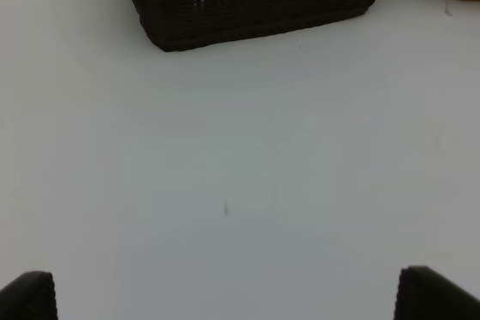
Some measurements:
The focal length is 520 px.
would 0.2 m of forward travel leave the gripper short of the dark brown basket at (257, 2)
(Y/N)
Answer:
Y.
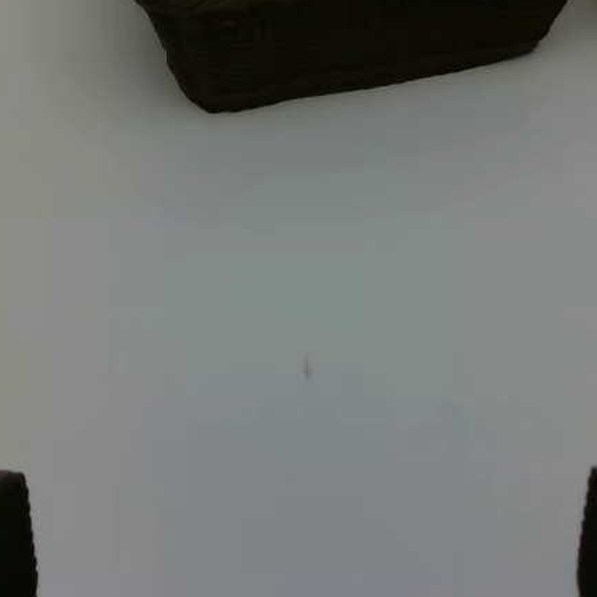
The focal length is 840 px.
would 0.8 m of forward travel leave the gripper short of the dark brown basket at (358, 34)
(Y/N)
Answer:
N.
